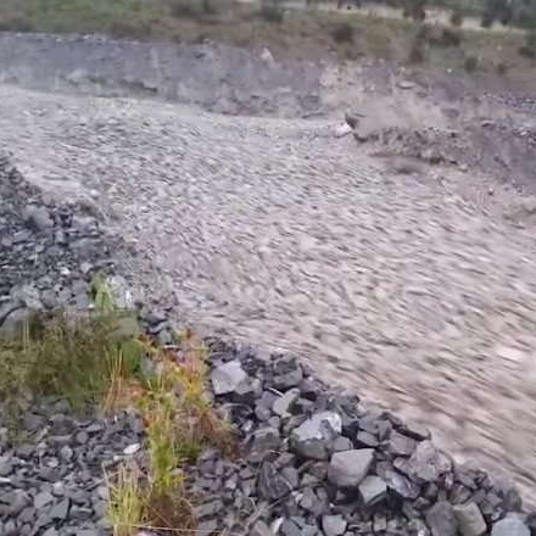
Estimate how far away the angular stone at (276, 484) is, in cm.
444.9
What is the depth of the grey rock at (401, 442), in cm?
460.9
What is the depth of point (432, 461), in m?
4.49
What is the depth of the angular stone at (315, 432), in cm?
459.8
